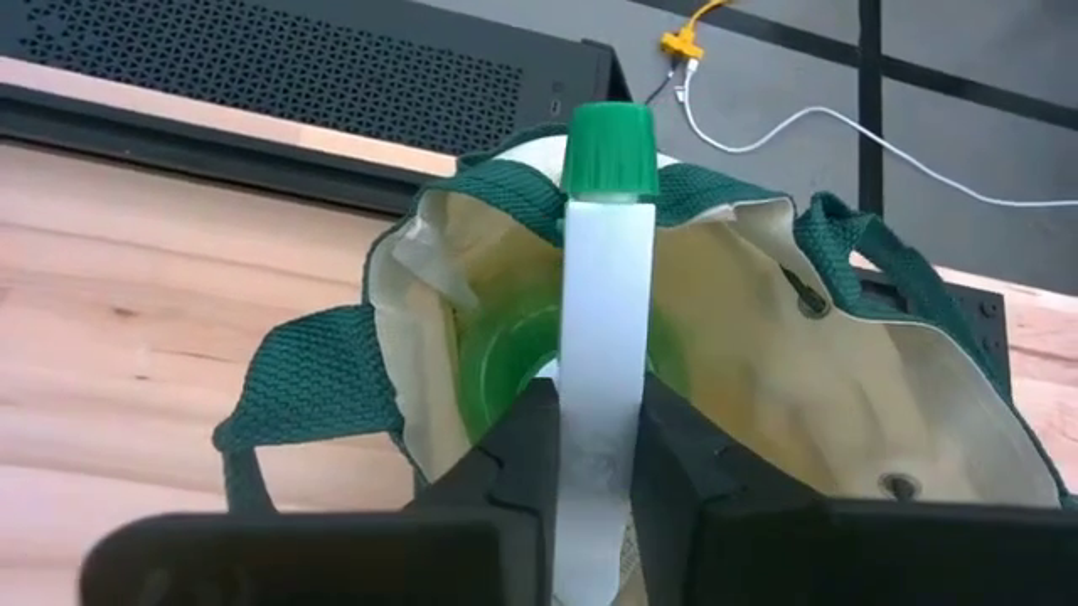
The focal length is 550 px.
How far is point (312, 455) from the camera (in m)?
0.235
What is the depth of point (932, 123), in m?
1.479
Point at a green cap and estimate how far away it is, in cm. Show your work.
Pixel: (610, 154)
Opposite edges: (606, 102), (610, 193)
Size in the image = √((610 - 606)² + (193 - 102)²) = 91 px
Real size ≈ 1.6 cm
Distance from the camera = focal length · real size / size in the image = 550 · 1.6 / 91 = 9.7 cm
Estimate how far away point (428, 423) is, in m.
0.121
